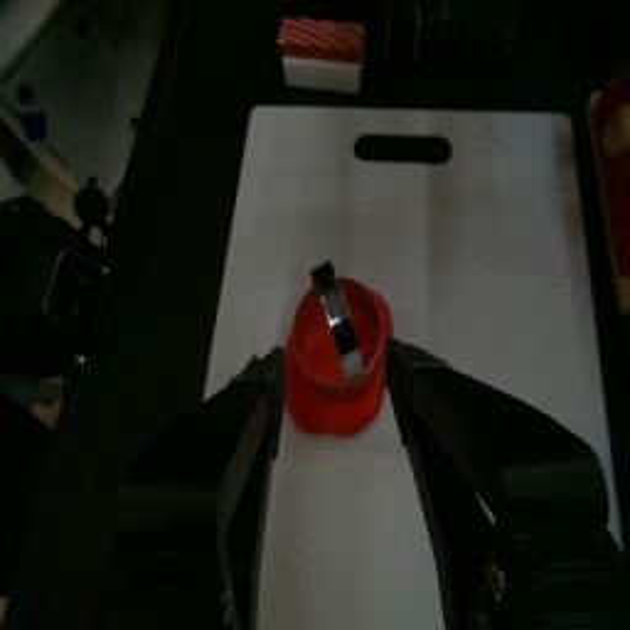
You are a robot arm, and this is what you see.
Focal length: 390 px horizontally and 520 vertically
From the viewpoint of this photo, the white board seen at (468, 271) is 0.280 meters away.
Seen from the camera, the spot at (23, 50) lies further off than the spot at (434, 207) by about 0.461 meters.
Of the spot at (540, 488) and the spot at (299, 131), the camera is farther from the spot at (299, 131).
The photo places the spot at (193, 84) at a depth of 0.364 meters.
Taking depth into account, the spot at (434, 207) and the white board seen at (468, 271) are 0.047 meters apart.
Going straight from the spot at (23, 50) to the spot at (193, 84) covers 0.649 meters.
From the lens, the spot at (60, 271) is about 0.265 meters away.
